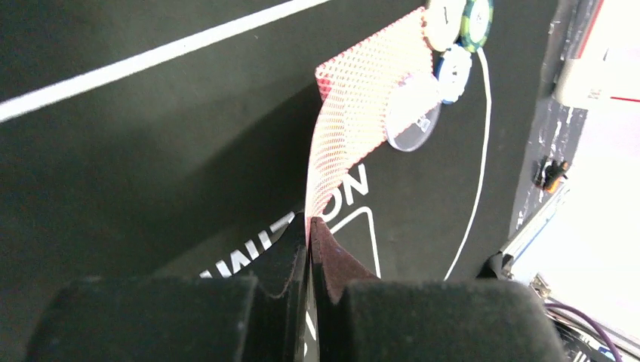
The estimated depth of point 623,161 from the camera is 500 millimeters.
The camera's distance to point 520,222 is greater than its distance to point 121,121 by 366 millimeters.
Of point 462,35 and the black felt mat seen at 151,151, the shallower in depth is the black felt mat seen at 151,151.
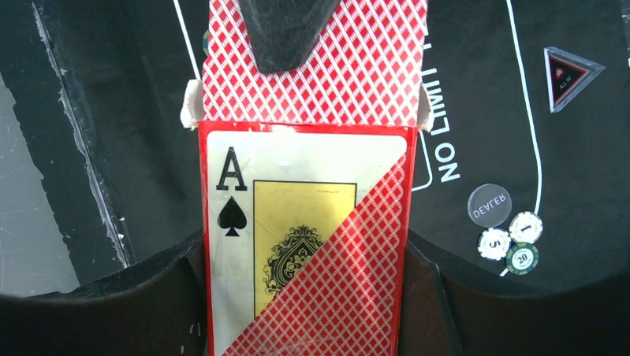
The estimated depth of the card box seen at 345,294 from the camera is 108 millimeters.
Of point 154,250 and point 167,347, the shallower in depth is point 167,347.
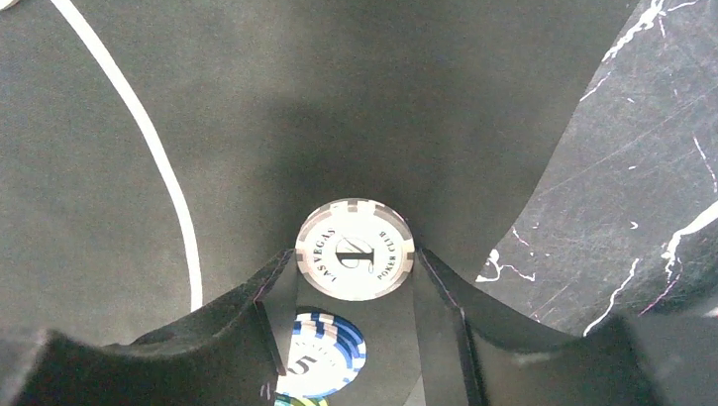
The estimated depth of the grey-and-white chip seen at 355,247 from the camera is 143 millimeters.
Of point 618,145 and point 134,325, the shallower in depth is point 618,145.
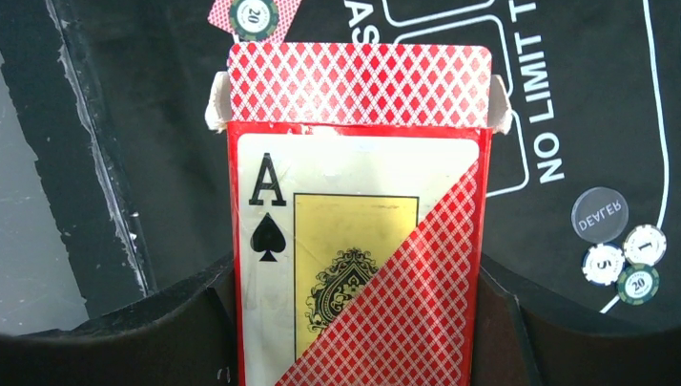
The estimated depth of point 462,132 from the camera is 98 millimeters.
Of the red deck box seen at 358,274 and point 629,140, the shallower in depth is the red deck box seen at 358,274.
